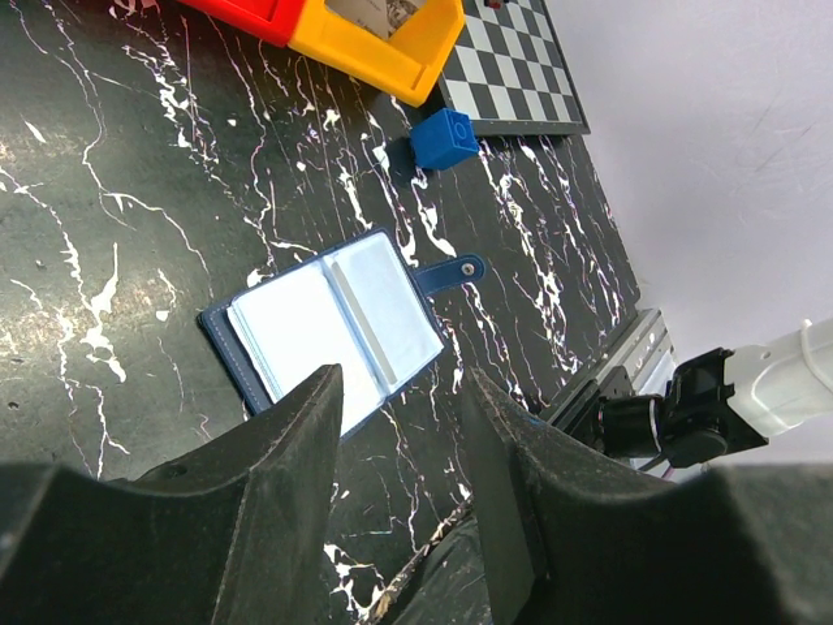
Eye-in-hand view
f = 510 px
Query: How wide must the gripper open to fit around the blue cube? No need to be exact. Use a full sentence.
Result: The true width of the blue cube is 50mm.
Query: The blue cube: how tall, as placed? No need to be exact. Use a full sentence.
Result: As it sits, the blue cube is 43mm tall.
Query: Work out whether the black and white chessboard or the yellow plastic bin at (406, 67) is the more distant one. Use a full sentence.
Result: Given the black and white chessboard and the yellow plastic bin at (406, 67), the farther one from the lens is the black and white chessboard.
